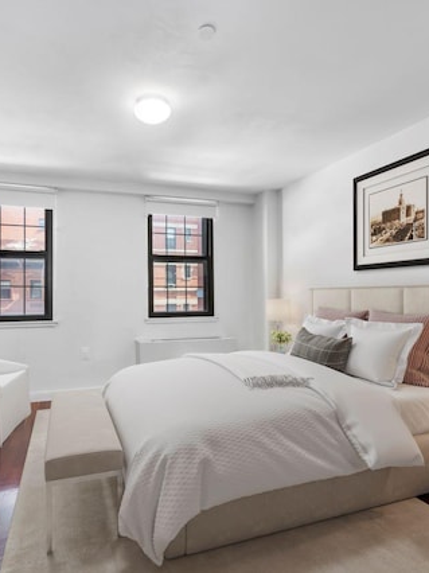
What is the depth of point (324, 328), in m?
2.967
